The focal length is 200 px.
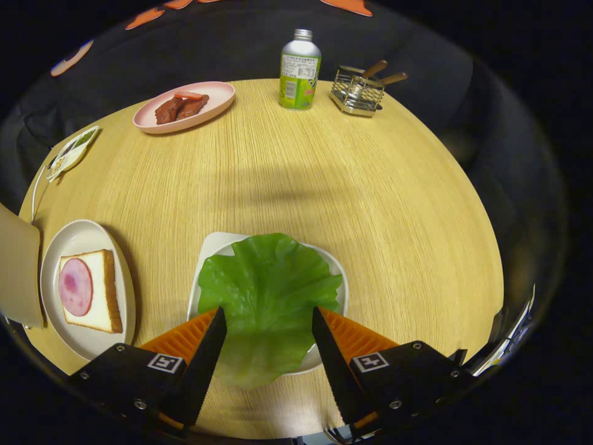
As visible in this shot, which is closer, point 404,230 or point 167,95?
point 404,230

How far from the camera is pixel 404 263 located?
0.193 m

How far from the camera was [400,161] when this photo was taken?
0.881ft

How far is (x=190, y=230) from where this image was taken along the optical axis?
0.190 m

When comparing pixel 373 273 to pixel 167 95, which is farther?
pixel 167 95

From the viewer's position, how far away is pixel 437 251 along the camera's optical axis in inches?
8.08

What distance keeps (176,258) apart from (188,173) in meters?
0.124

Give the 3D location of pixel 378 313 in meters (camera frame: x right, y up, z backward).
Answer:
(0.083, -0.098, -0.167)

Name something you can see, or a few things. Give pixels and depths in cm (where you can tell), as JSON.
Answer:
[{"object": "beige boxy appliance", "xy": [13, 266]}, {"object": "large green lettuce leaf", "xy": [265, 278], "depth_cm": 15.4}, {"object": "small packet", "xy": [73, 151]}, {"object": "green-labelled bottle", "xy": [300, 71]}, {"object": "round pink ham slice", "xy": [75, 286]}, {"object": "white plate", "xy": [79, 238]}]

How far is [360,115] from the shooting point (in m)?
0.321

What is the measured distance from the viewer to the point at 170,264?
0.171 m

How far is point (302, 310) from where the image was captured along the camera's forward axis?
0.483 ft

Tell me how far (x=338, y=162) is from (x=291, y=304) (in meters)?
0.199

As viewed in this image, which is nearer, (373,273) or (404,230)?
(373,273)

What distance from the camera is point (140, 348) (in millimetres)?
56

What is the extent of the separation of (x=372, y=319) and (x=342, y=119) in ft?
1.111

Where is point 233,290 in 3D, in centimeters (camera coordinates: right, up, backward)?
(-5.0, -6.2, -14.8)

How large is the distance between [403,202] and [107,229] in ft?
1.249
